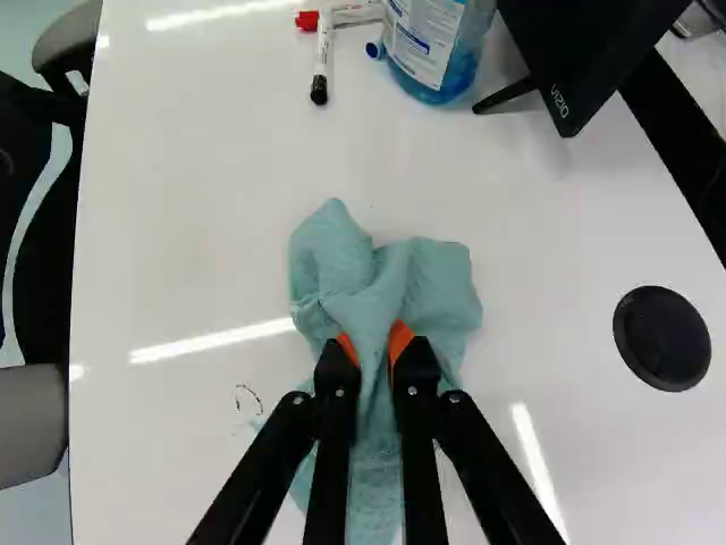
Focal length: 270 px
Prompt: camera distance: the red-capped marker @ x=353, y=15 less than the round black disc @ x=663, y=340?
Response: no

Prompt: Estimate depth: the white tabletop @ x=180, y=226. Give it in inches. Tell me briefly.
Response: The white tabletop @ x=180, y=226 sits 10.2 in from the camera.

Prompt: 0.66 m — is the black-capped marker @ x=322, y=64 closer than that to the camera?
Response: yes

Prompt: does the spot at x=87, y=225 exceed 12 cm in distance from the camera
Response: yes

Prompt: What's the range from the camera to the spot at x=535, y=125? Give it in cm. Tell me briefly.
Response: The camera is separated from the spot at x=535, y=125 by 28.8 cm.

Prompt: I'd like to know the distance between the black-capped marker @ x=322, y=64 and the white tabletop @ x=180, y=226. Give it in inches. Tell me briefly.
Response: Straight-line distance, the black-capped marker @ x=322, y=64 to the white tabletop @ x=180, y=226: 9.1 in.

